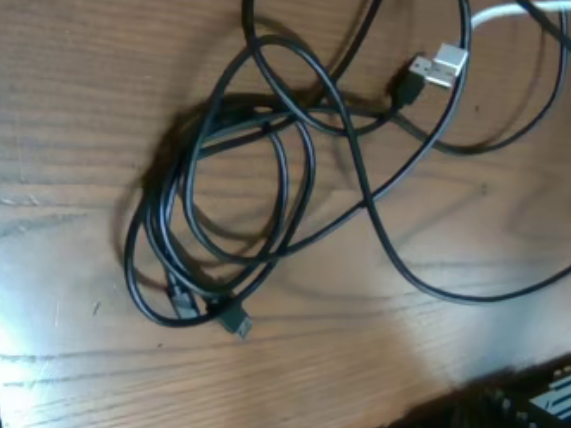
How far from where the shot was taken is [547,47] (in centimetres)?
42.2

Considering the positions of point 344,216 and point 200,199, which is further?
point 344,216

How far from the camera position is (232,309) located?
0.31m

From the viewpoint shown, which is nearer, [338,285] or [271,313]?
[271,313]

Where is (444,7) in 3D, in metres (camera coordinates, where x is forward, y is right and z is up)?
(0.344, 0.093, 0.122)

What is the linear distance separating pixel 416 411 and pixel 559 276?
0.627 feet

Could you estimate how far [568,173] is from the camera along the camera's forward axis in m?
0.50

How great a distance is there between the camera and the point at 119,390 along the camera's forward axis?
0.947 ft

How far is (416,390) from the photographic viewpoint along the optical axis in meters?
0.47

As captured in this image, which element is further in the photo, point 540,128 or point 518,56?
point 540,128

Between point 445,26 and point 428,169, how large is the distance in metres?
0.09

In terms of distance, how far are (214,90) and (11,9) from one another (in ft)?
0.30

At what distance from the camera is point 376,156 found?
35.1cm

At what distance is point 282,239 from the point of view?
324 millimetres

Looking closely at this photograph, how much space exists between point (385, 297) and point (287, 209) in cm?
12.5

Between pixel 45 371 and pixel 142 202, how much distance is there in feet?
0.31

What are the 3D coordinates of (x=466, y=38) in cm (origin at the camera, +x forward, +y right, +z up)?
(35.7, 11.0, 10.7)

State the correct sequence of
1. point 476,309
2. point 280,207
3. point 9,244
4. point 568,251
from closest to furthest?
1. point 9,244
2. point 280,207
3. point 476,309
4. point 568,251

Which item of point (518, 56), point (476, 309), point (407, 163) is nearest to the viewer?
point (407, 163)

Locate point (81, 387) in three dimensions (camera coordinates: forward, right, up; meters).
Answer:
(0.274, -0.103, -0.088)

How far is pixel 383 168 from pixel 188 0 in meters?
0.17

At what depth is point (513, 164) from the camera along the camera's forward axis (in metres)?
0.45

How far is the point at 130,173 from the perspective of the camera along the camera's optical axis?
0.832 ft
